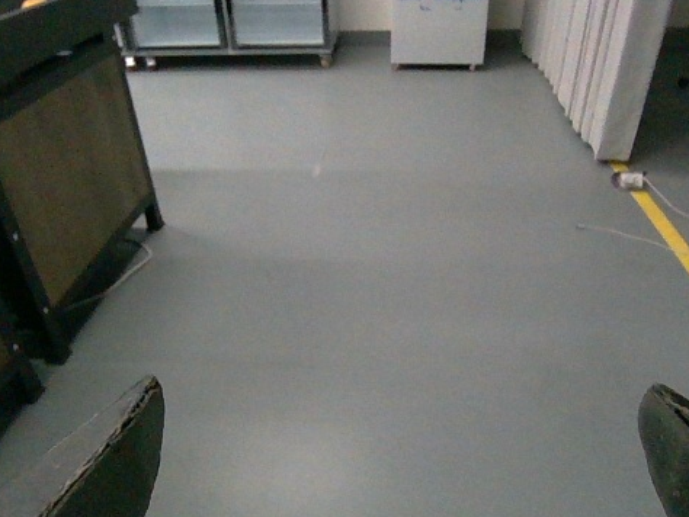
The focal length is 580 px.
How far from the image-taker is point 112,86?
1484 millimetres

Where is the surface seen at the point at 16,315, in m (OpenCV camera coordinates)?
(-0.668, 0.118, 1.181)

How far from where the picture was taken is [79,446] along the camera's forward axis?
3.10 inches

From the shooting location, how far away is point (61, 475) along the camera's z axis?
73mm

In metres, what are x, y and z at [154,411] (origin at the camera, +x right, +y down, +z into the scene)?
(-0.031, 0.025, 0.095)

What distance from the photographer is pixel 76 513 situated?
0.072 metres

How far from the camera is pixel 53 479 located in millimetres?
73

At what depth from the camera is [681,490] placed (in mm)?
87

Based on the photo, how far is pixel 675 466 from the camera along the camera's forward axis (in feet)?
0.288

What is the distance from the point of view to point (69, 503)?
0.231 feet
